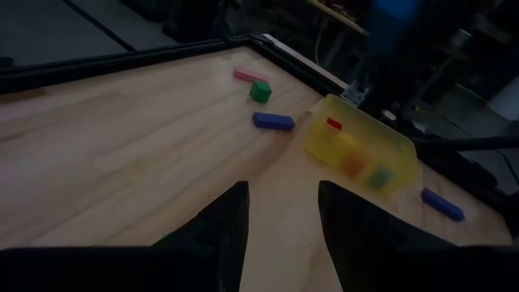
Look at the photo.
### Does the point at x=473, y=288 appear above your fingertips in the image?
No

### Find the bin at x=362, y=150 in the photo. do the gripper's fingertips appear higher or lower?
Lower

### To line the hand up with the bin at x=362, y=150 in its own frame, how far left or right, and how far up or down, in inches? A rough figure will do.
Right: 6 inches, then down: 4 inches

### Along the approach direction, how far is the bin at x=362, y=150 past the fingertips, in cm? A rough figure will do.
30 centimeters

